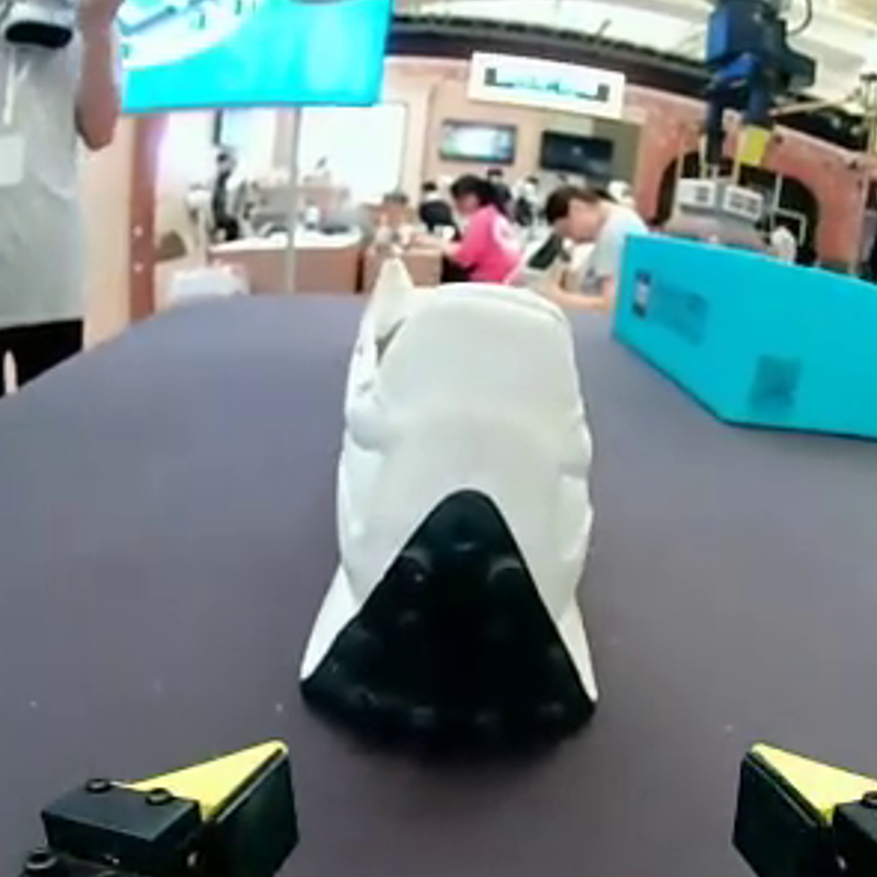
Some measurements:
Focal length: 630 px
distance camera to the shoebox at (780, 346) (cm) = 46.0
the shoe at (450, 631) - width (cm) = 6.9
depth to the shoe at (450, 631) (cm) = 15.0
